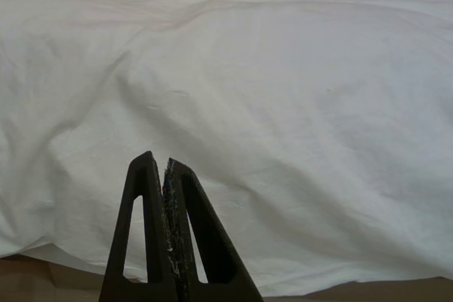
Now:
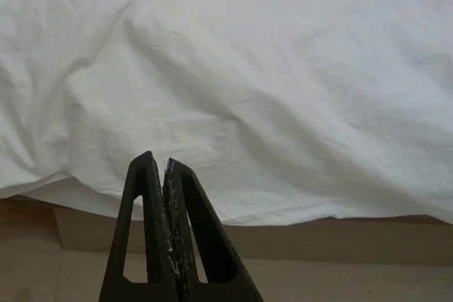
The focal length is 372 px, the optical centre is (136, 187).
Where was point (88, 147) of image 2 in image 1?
[76, 218]
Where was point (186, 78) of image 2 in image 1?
[190, 143]
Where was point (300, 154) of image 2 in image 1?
[322, 226]
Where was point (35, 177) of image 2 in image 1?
[15, 247]
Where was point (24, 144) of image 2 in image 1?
[2, 211]
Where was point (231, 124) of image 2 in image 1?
[243, 194]
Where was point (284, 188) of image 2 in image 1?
[301, 256]
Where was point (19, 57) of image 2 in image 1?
out of view
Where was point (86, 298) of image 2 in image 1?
out of view
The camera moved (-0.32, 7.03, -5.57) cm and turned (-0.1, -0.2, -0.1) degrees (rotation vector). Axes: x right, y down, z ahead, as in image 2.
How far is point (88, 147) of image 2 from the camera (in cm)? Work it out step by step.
Match in image 1: (76, 218)
Lens distortion: small
With the camera's turn undone = (76, 218) rotated by (0.1, 0.2, 0.1) degrees = (77, 217)
Shift in y = 217 − 147 = 70 px
Pixels from centre = 217 − 187 = 30 px
Depth = (focal length × move down − pixels from centre × move ahead) ÷ shift = (372 × 7.03 − 30 × (-5.57)) ÷ 70 = (2615.16 − (-167.1)) ÷ 70 = 2782.26 ÷ 70 = 39.7 cm
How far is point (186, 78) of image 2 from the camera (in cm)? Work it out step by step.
Match in image 1: (190, 143)
Lens distortion: small
With the camera's turn undone = (190, 143) rotated by (0.1, 0.2, 0.1) degrees = (191, 142)
Shift in y = 142 − 78 = 64 px
Pixels from centre = 142 − 187 = -45 px
Depth = (focal length × move down − pixels from centre × move ahead) ÷ shift = (372 × 7.03 − (-45) × (-5.57)) ÷ 64 = (2615.16 − 250.65) ÷ 64 = 2364.51 ÷ 64 = 36.9 cm
